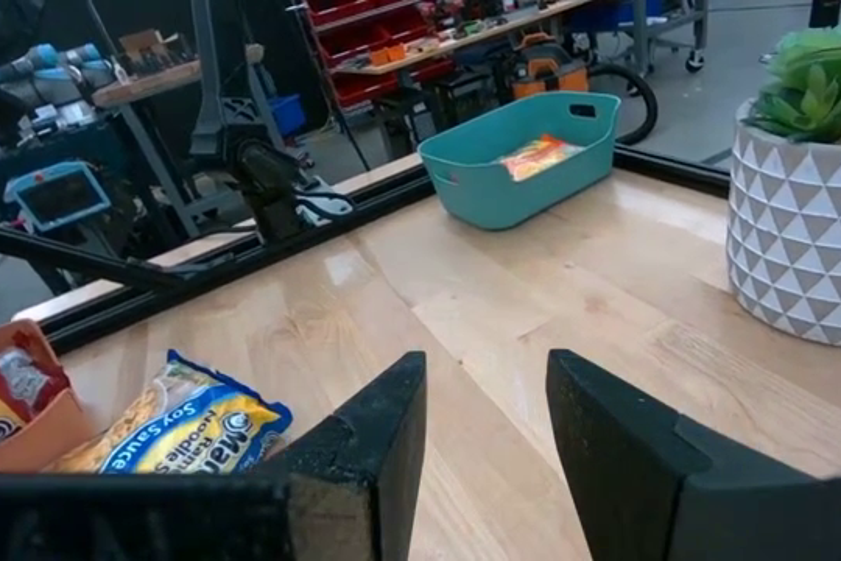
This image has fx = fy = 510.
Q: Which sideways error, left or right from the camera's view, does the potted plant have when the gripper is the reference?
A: right
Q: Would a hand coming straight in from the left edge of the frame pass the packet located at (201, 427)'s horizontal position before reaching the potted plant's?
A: yes
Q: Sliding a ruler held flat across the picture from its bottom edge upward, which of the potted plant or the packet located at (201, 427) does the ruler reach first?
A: the packet
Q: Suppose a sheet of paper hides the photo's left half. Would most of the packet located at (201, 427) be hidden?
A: yes
